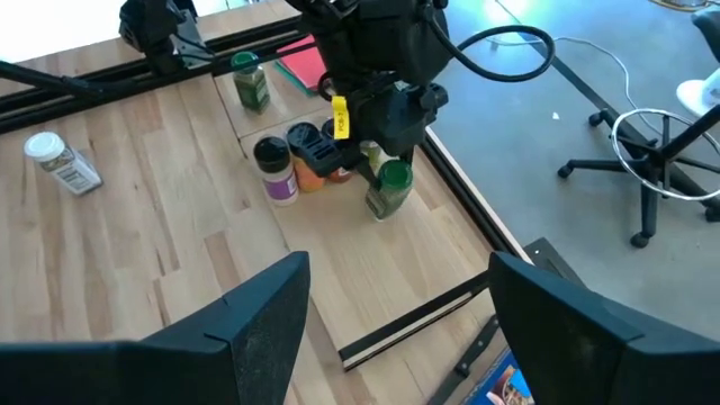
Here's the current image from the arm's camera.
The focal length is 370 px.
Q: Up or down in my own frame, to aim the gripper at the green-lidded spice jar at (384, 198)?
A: down
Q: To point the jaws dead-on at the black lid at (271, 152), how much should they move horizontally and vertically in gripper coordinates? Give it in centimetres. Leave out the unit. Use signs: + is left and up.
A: (13.4, -4.7)
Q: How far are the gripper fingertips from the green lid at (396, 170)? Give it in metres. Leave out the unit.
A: 0.367
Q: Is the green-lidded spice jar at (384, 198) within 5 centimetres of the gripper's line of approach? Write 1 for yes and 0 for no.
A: 0
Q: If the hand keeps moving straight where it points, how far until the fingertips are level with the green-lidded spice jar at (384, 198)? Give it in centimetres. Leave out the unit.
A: 37.4
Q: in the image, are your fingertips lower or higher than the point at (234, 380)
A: higher
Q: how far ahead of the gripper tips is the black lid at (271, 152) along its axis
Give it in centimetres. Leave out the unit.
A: 36.6
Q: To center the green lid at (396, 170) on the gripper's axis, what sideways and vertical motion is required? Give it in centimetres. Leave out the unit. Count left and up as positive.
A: (-2.6, -6.9)
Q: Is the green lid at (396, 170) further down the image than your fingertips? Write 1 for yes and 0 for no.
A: 0
